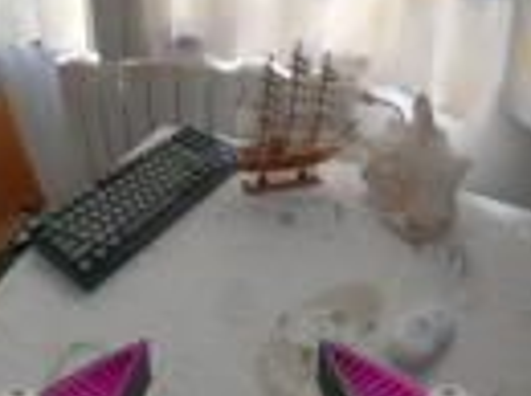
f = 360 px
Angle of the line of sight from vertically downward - 53°
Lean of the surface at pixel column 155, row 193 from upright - 82°
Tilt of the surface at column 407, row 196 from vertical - 14°
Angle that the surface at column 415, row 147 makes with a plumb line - 35°
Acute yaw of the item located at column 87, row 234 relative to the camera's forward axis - 25°
